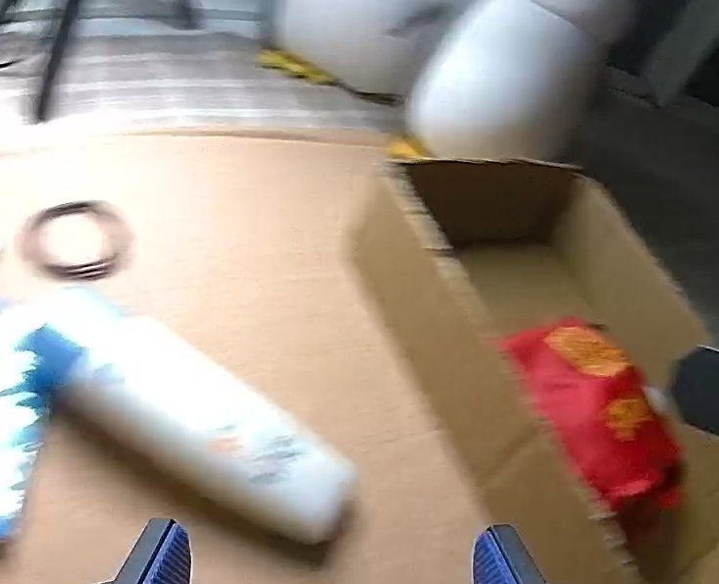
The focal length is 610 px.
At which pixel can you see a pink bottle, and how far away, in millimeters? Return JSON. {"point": null, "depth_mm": null}
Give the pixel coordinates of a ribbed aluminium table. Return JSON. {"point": null}
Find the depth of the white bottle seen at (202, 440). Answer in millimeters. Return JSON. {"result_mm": 219}
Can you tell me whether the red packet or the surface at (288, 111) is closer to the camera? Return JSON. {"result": "red packet"}
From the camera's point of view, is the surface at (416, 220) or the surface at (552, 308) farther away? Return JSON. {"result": "surface at (552, 308)"}
